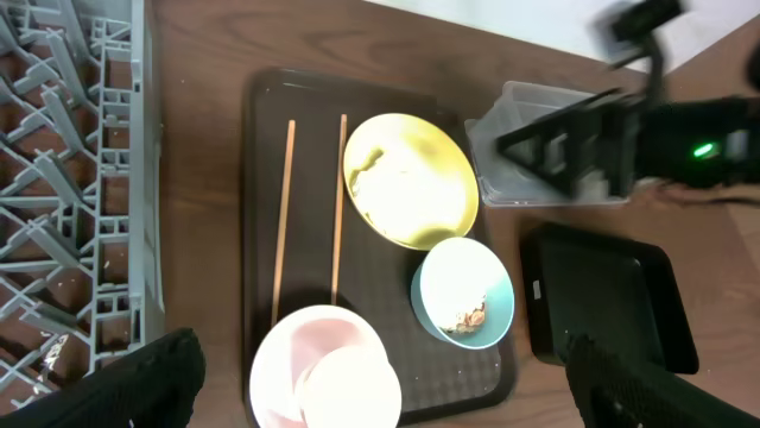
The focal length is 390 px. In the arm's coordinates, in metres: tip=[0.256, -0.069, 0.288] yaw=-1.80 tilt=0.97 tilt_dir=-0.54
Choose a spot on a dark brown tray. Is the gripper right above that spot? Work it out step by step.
Dark brown tray: at (457, 381)
Going straight down, the gripper lands at: (251, 381)
Gap right in the picture ≈ 0.223 m
Gap up in the picture ≈ 0.007 m
Picture right, in the arm's axes = (cos(yaw), sin(yaw)) = (cos(-1.80), sin(-1.80)) = (-0.227, -0.974)
Picture up, in the arm's axes = (-sin(yaw), cos(yaw)) = (0.974, -0.227)
Move = gap right × picture right + gap up × picture up = 0.223 × (-0.227, -0.974) + 0.007 × (0.974, -0.227) = (-0.044, -0.219) m
New position = tip + move = (0.256, -0.069) + (-0.044, -0.219) = (0.212, -0.288) m
Length of the move = √((-0.044)² + (-0.219)²) = 0.223 m
Lined up (within 0.02 m)? 0.223 ≥ 0.02, so no
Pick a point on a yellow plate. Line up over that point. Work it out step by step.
Yellow plate: at (407, 170)
Going straight down, the gripper lands at: (251, 381)
Gap right in the picture ≈ 0.160 m
Gap up in the picture ≈ 0.253 m
Picture right, in the arm's axes = (cos(yaw), sin(yaw)) = (cos(-1.80), sin(-1.80)) = (-0.227, -0.974)
Picture up, in the arm's axes = (-sin(yaw), cos(yaw)) = (0.974, -0.227)
Move = gap right × picture right + gap up × picture up = 0.160 × (-0.227, -0.974) + 0.253 × (0.974, -0.227) = (0.210, -0.213) m
New position = tip + move = (0.256, -0.069) + (0.210, -0.213) = (0.466, -0.282) m
Length of the move = √(0.210² + (-0.213)²) = 0.299 m
Lined up to begin with (within 0.02 m)? 0.299 ≥ 0.02, so no
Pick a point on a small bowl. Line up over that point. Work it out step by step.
Small bowl: at (460, 274)
Going straight down, the gripper lands at: (251, 381)
Gap right in the picture ≈ 0.228 m
Gap up in the picture ≈ 0.126 m
Picture right, in the arm's axes = (cos(yaw), sin(yaw)) = (cos(-1.80), sin(-1.80)) = (-0.227, -0.974)
Picture up, in the arm's axes = (-sin(yaw), cos(yaw)) = (0.974, -0.227)
Move = gap right × picture right + gap up × picture up = 0.228 × (-0.227, -0.974) + 0.126 × (0.974, -0.227) = (0.071, -0.251) m
New position = tip + move = (0.256, -0.069) + (0.071, -0.251) = (0.327, -0.320) m
Length of the move = √(0.071² + (-0.251)²) = 0.261 m
Lined up to begin with (within 0.02 m)? 0.261 ≥ 0.02, so no
